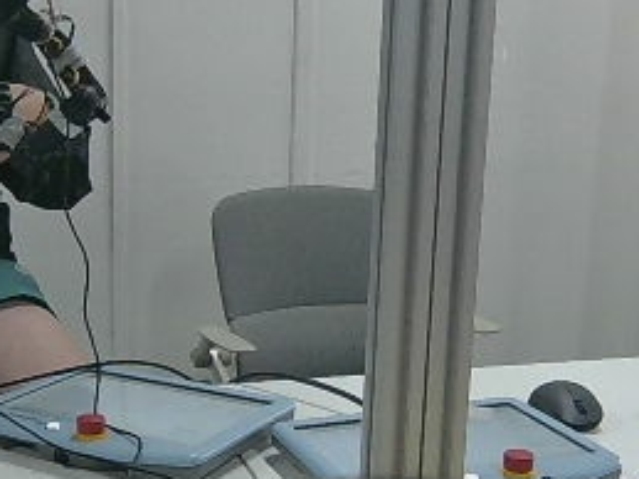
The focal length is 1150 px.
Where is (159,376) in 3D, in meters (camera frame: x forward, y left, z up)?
(1.353, 0.191, -0.163)

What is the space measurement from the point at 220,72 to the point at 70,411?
1.530m

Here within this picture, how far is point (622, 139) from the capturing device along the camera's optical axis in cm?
298.1

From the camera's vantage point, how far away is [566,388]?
133.9 centimetres

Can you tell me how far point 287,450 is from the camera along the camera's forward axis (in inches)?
44.99

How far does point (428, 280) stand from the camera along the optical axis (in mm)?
699

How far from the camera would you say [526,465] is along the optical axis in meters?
1.060

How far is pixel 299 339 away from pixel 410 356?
1585 millimetres

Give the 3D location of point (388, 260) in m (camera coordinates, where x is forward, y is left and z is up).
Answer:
(0.691, -0.041, -0.013)

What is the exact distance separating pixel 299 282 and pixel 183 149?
0.481 m

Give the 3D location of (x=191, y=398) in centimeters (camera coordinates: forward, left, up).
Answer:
(126.2, 14.3, -17.7)

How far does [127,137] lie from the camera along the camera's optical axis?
258.5 centimetres

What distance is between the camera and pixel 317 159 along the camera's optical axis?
9.029 ft

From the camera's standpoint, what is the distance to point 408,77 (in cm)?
67.5

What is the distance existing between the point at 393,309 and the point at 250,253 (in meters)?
1.616

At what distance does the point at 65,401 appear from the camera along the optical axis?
1.245 m
